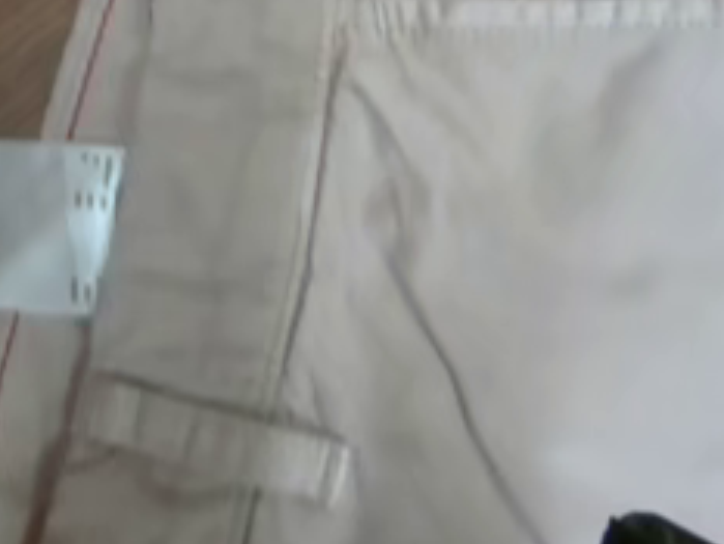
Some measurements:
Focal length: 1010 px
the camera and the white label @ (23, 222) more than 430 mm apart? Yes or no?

no

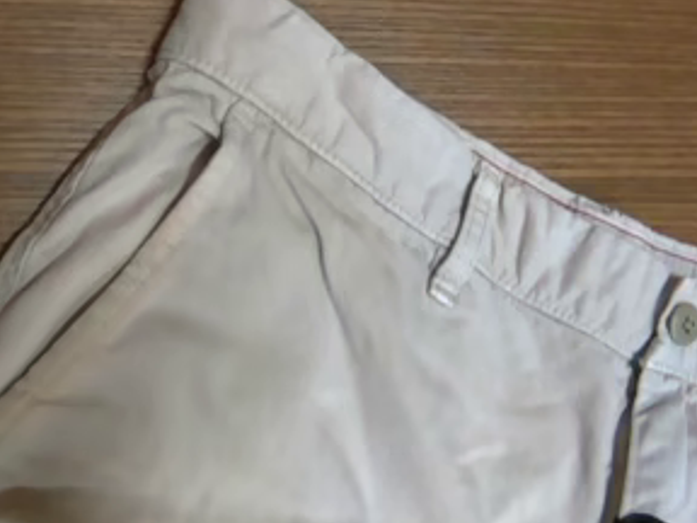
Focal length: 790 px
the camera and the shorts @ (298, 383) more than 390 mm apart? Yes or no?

no

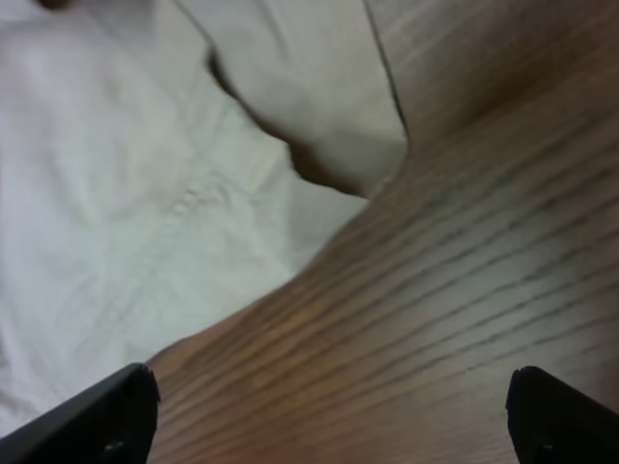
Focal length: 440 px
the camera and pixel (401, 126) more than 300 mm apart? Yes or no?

no

